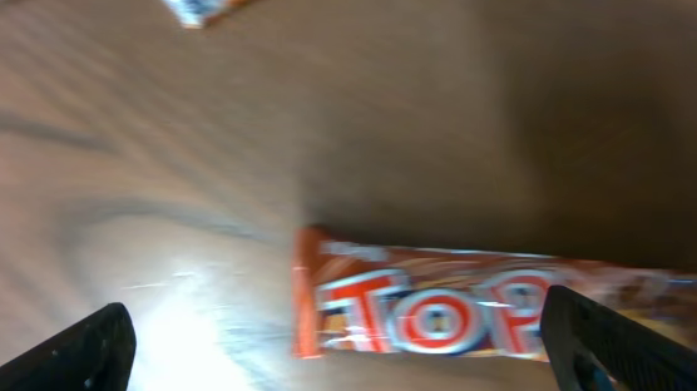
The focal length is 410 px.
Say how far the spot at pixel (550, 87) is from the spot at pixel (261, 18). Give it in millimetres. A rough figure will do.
138mm
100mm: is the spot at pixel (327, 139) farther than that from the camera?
yes
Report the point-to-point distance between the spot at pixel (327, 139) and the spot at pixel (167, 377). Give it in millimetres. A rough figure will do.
127mm
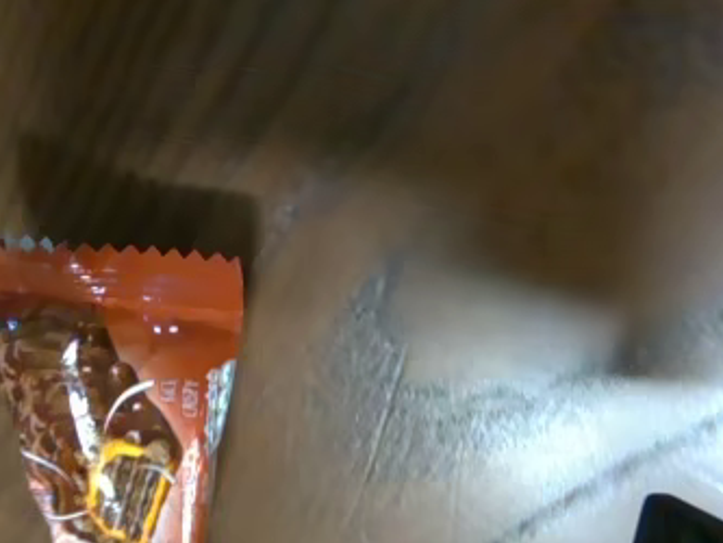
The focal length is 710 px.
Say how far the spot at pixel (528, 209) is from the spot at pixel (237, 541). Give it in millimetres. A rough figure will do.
95mm
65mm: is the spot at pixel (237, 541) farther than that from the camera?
yes
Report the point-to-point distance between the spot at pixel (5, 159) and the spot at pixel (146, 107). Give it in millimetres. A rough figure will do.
35mm
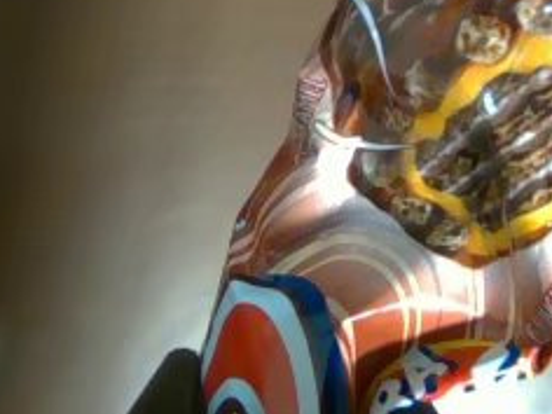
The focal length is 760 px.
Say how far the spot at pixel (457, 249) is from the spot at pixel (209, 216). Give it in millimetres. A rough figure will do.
93mm
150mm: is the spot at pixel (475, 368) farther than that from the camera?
no
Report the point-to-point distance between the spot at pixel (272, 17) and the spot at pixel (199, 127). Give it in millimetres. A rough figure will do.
29mm
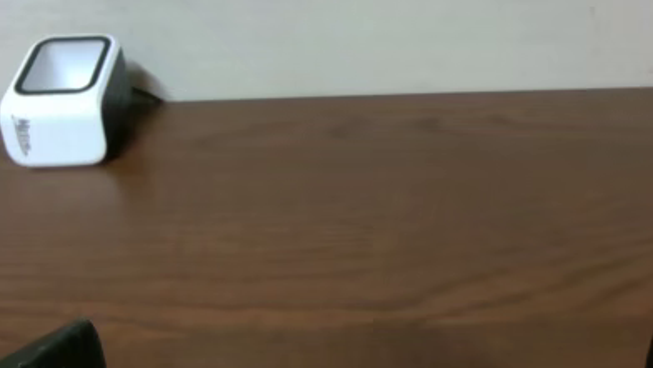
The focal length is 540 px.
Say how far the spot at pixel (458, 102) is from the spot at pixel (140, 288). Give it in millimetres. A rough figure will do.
381mm
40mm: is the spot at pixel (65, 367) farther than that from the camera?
yes
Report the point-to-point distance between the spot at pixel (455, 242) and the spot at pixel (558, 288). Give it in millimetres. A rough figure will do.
77mm
